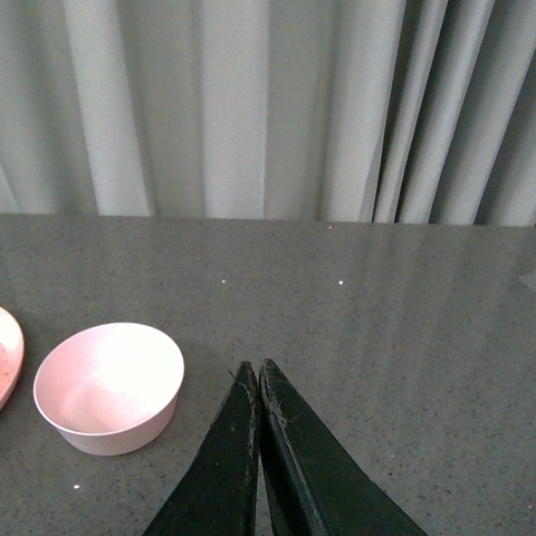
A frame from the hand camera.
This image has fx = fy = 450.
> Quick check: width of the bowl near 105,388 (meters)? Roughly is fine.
0.12 meters
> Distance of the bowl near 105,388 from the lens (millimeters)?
408 millimeters
